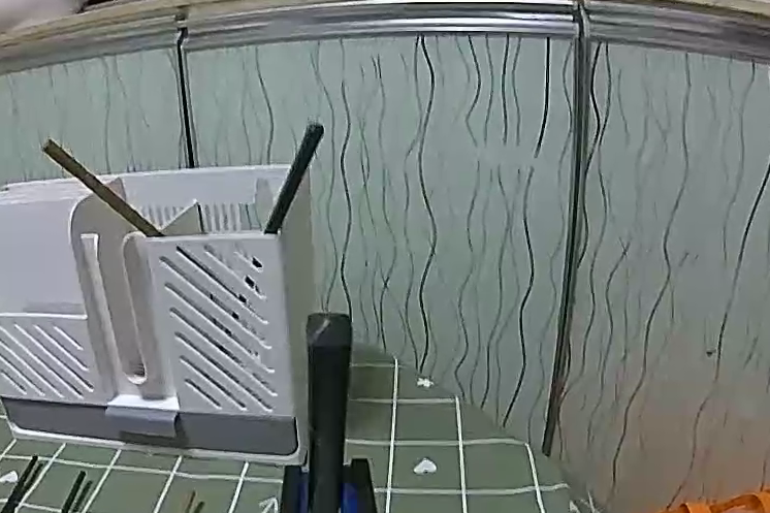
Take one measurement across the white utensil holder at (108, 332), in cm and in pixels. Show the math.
Physical size ≈ 18.8 cm
Edges: (139, 174), (144, 443)
Apparent size = √((144 - 139)² + (443 - 174)²) = 269 px
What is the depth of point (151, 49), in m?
0.695
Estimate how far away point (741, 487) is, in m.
0.647
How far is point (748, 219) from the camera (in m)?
0.520
